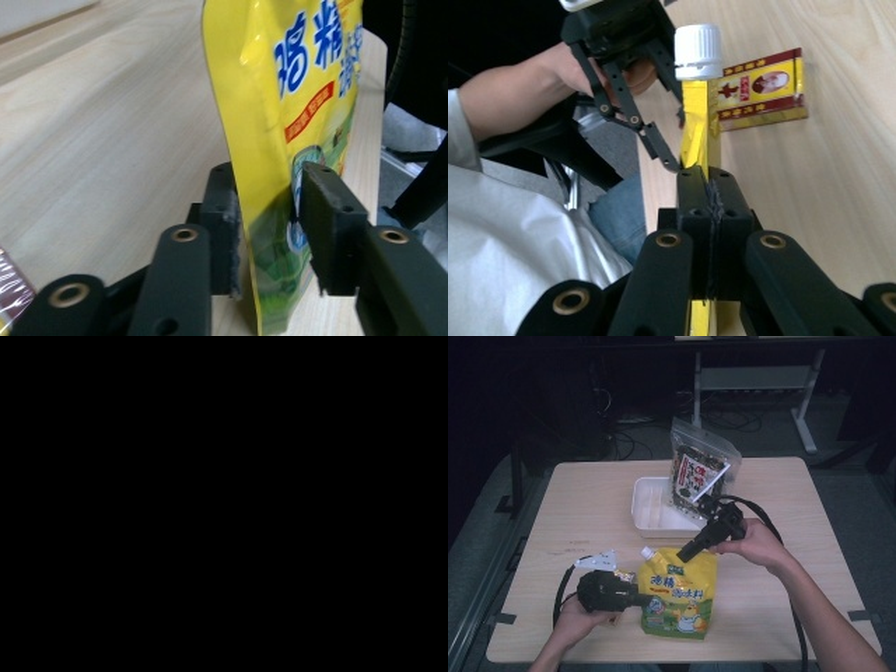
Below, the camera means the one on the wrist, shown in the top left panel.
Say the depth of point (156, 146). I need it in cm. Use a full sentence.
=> From where the picture was taken, point (156, 146) is about 20.1 cm away.
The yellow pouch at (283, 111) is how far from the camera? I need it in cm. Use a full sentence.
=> The z-distance from the camera to the yellow pouch at (283, 111) is 8.8 cm.
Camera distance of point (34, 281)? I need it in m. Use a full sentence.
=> Point (34, 281) has a depth from the camera of 0.137 m.
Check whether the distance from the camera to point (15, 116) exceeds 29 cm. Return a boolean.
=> false
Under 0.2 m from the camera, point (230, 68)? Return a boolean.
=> true
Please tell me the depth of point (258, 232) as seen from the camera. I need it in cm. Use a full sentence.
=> Point (258, 232) has a depth from the camera of 9.0 cm.
